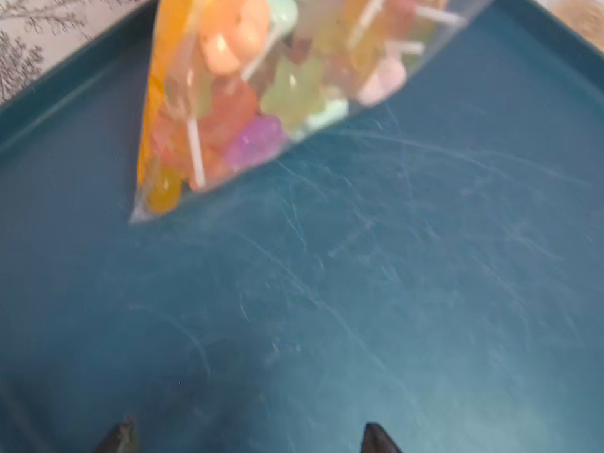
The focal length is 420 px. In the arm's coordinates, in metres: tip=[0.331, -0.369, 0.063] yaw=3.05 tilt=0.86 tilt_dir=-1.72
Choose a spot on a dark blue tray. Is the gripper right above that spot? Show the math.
Dark blue tray: pixel (510, 272)
Where the gripper would land: (245, 422)
Offset right in the image ≈ 0.099 m
Offset up in the image ≈ 0.045 m
Image right, in the arm's axes = (cos(yaw), sin(yaw)) = (cos(3.05), sin(3.05)) = (-0.996, 0.091)
Image up, in the arm's axes = (-sin(yaw), cos(yaw)) = (-0.091, -0.996)
Move = offset right × image right + offset up × image up = 0.099 × (-0.996, 0.091) + 0.045 × (-0.091, -0.996) = (-0.103, -0.036) m
New position = tip + move = (0.331, -0.369) + (-0.103, -0.036) = (0.228, -0.405) m
Distance to move = √((-0.103)² + (-0.036)²) = 0.109 m
Lined up (within 0.02 m)? 0.109 ≥ 0.02, so no
